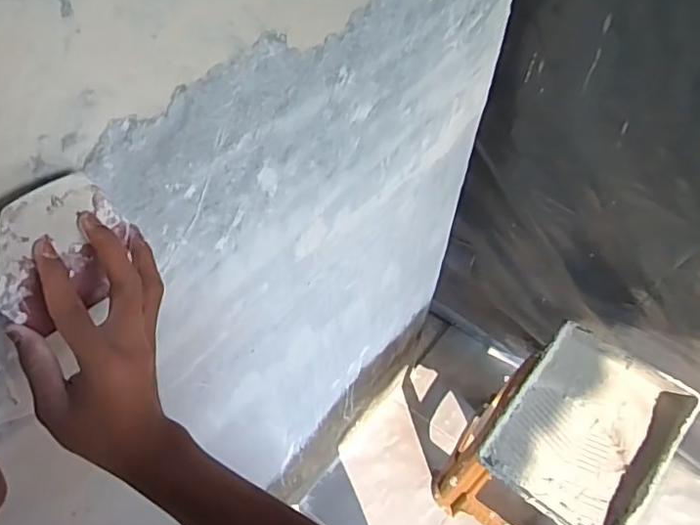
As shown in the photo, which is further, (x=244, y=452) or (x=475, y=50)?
(x=244, y=452)

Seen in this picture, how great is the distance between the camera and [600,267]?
3.825 feet

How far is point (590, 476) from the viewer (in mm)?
1065

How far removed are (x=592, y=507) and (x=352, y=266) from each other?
632mm

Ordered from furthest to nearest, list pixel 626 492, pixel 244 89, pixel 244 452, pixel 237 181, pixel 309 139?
pixel 626 492, pixel 244 452, pixel 309 139, pixel 237 181, pixel 244 89

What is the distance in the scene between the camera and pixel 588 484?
3.475ft

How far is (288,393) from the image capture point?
931 mm

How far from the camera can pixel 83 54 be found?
34.1 centimetres

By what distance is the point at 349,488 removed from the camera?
144.7 cm

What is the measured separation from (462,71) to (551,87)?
0.23m

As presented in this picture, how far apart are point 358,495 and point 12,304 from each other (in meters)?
1.24

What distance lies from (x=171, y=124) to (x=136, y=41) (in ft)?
0.23

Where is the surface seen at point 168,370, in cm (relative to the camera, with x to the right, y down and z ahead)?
(-19.1, 11.3, 59.3)

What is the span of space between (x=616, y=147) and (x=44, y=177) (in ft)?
2.78

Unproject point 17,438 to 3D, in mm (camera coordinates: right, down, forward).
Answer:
(-276, 145, 458)

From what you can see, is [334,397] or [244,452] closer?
[244,452]

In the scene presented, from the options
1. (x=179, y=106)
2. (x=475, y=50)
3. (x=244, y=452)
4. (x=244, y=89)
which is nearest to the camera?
(x=179, y=106)

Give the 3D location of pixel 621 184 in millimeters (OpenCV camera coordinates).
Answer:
(449, -129, 985)

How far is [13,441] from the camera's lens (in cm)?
45.6

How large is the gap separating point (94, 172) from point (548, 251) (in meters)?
1.04

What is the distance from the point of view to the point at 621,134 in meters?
0.91

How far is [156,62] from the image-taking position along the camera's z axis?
15.22 inches

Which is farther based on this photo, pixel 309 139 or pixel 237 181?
pixel 309 139
